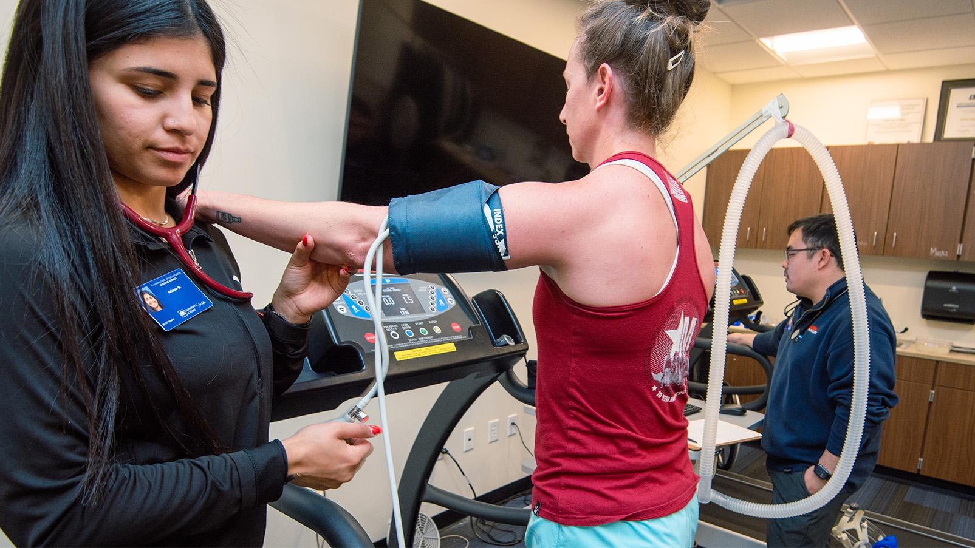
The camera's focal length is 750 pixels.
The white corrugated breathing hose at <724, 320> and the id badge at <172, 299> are ninety centimetres apart.
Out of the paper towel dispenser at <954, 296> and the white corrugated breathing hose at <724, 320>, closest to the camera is the white corrugated breathing hose.
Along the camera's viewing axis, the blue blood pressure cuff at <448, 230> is eighty-three centimetres out.
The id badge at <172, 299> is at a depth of eighty-two centimetres.
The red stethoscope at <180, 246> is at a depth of eighty-seven centimetres.
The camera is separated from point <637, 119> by ninety-nine centimetres.
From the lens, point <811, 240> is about two hundred seven centimetres away.
